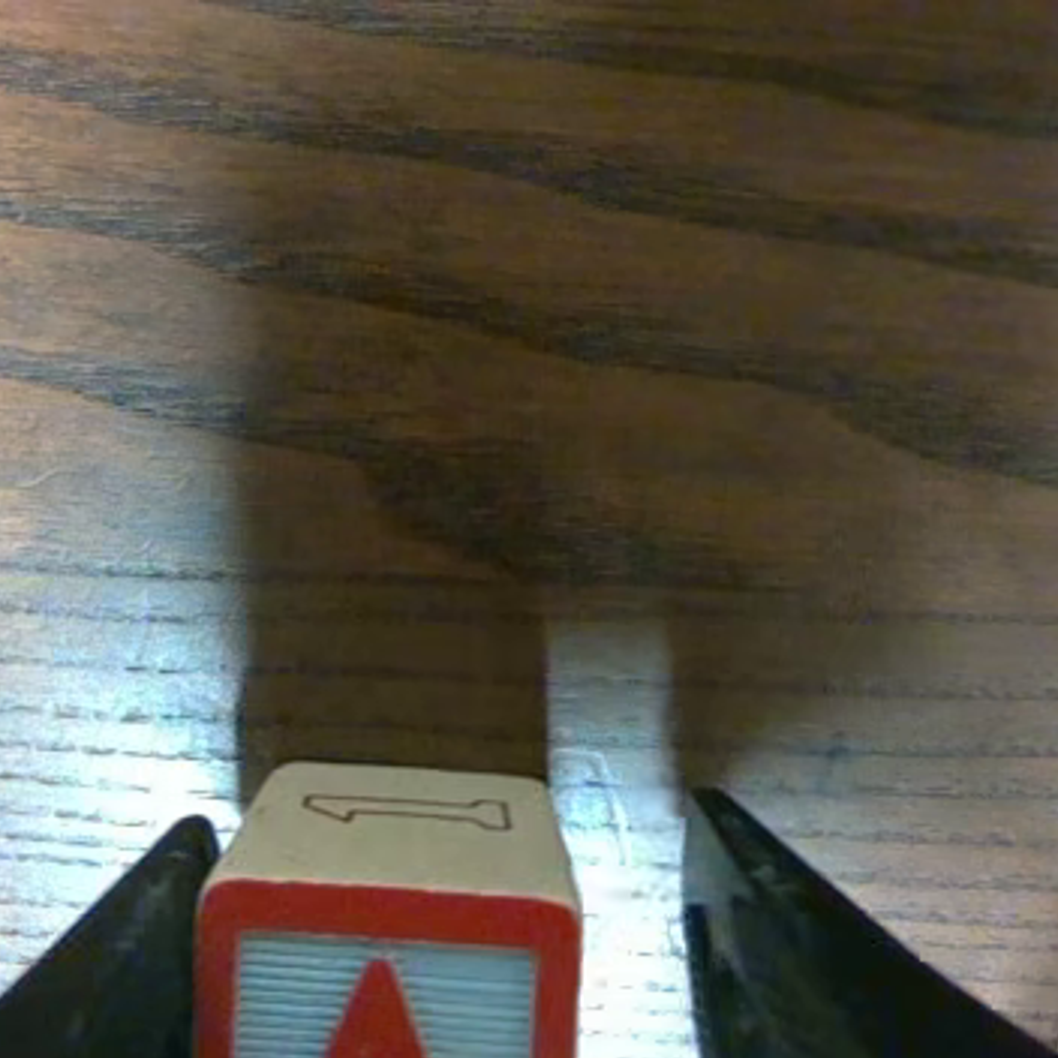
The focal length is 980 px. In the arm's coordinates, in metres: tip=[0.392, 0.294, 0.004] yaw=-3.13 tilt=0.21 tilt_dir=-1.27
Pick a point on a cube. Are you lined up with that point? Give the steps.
Cube: at (386, 969)
Spot straight below the gripper: (428, 894)
Offset right in the picture ~ -0.002 m
Offset up in the picture ~ 0.004 m
Picture right, in the arm's axes = (cos(yaw), sin(yaw)) = (cos(-3.13), sin(-3.13)) = (-1.000, -0.012)
Picture up, in the arm's axes = (-sin(yaw), cos(yaw)) = (0.012, -1.000)
Move = offset right * picture right + offset up * picture up = -0.002 * (-1.000, -0.012) + 0.004 * (0.012, -1.000) = (0.002, -0.004) m
Target = tip + move = (0.392, 0.294) + (0.002, -0.004) = (0.394, 0.290) m
Length of the move = sqrt(0.002**2 + (-0.004)**2) = 0.004 m
Lined up (within 0.02 m)? 0.004 < 0.02, so yes
